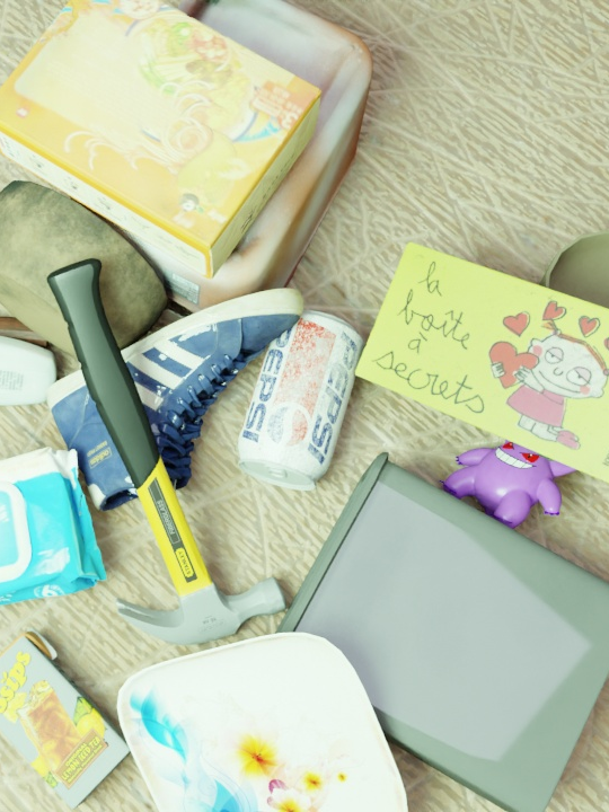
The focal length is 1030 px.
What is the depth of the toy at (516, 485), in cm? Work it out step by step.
Opposite edges: (456, 460), (561, 504)
Real size ~ 9.3 cm
Size in pixels = sqrt((561 - 456)**2 + (504 - 460)**2) = 114 px
Distance from the camera = focal length * real size / size in pixels = 1030 * 9.3 / 114 = 84.0 cm
